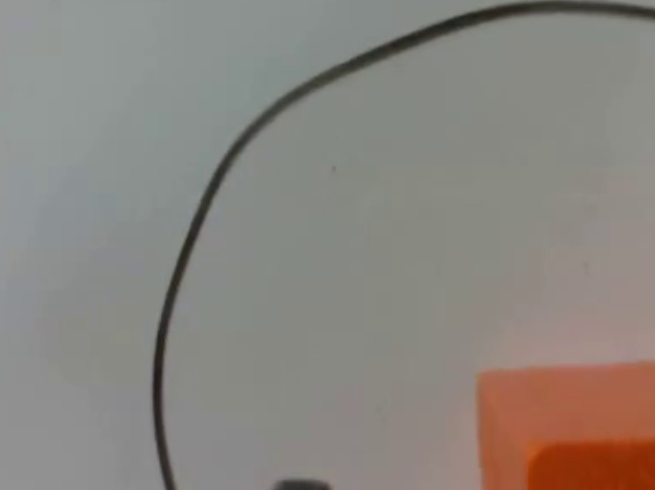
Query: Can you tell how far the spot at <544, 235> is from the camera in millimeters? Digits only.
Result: 147
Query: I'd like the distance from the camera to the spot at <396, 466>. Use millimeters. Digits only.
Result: 149
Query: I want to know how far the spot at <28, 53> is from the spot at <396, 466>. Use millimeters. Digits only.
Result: 79
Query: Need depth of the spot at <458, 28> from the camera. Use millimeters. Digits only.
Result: 148
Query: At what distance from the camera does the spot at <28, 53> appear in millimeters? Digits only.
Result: 152
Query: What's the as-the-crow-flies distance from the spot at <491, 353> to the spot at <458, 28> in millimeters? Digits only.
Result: 46
